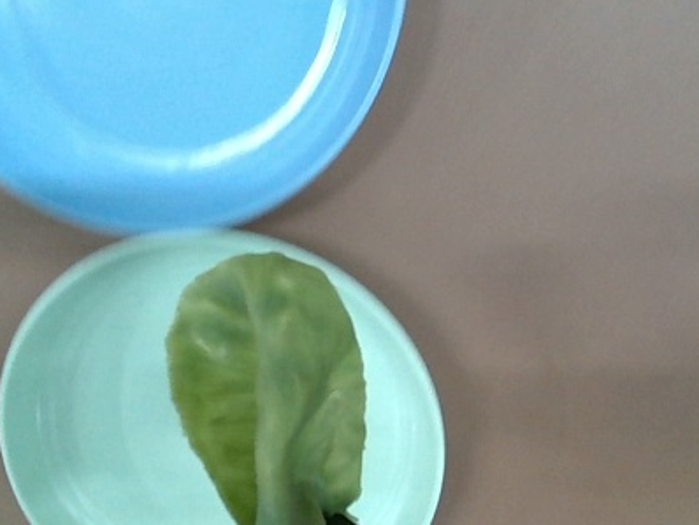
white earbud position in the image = not in this picture
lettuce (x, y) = [273, 431]
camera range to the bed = bed not visible
